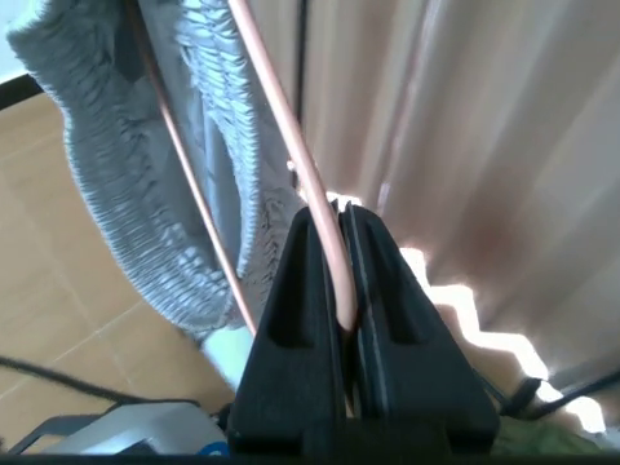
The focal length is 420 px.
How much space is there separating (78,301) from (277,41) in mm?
896

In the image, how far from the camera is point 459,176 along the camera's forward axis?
0.873 metres

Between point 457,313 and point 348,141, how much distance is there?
1.833ft

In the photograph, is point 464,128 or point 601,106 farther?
point 464,128

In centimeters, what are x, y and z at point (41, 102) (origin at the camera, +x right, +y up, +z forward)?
(-105.9, 51.4, 163.8)

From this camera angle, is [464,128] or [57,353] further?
[57,353]

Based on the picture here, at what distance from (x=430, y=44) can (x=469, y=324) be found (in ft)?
2.426

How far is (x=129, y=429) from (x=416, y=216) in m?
0.782

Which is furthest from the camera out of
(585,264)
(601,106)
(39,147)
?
(39,147)

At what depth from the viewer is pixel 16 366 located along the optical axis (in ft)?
3.554

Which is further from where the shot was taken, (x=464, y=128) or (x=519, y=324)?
(x=519, y=324)

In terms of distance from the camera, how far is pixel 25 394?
104.7 cm

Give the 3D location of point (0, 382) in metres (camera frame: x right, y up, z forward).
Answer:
(-0.799, -0.389, 1.064)

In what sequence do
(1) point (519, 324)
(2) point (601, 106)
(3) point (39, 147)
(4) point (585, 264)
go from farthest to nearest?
(3) point (39, 147), (1) point (519, 324), (4) point (585, 264), (2) point (601, 106)

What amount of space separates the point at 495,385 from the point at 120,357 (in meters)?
0.979

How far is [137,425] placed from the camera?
0.729 m

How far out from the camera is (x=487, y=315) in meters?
1.078

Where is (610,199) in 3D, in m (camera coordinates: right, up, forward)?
(0.485, 0.053, 0.676)

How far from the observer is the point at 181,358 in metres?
1.097

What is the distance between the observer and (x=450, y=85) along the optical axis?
78.8cm

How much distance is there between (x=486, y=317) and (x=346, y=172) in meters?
0.528

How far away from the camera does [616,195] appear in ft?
2.188

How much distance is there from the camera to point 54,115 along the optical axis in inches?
62.90
